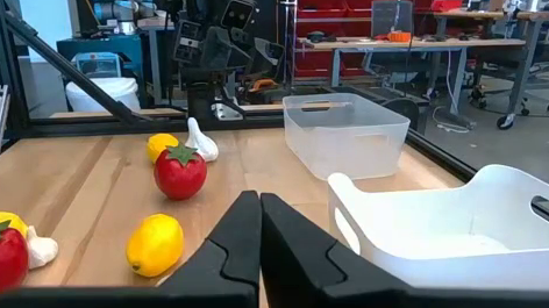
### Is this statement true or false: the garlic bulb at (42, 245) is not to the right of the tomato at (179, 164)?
true

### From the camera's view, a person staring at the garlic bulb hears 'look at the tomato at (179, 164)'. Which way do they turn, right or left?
right

